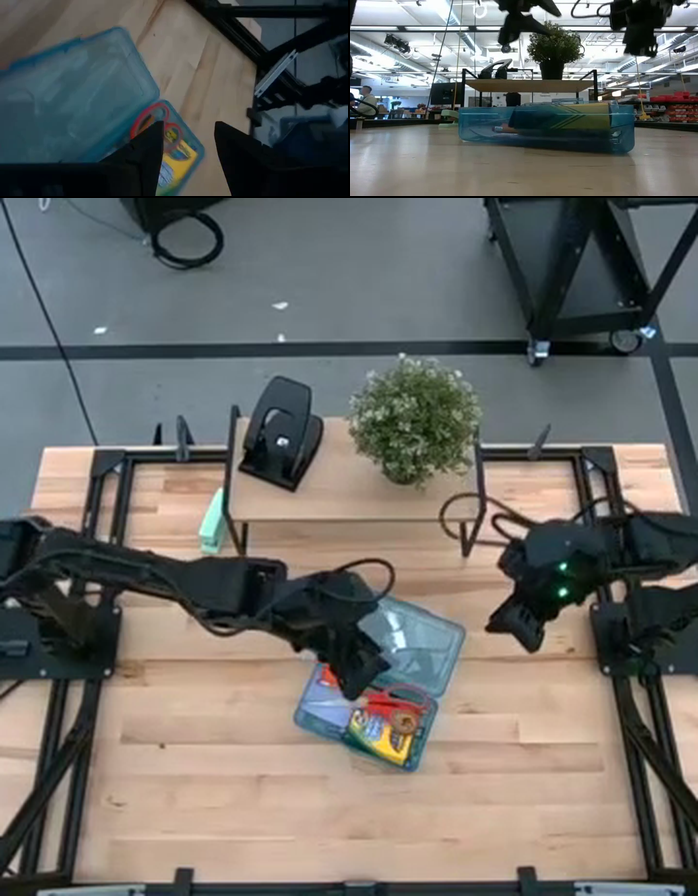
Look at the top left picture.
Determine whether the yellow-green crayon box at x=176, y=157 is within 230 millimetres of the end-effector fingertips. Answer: yes
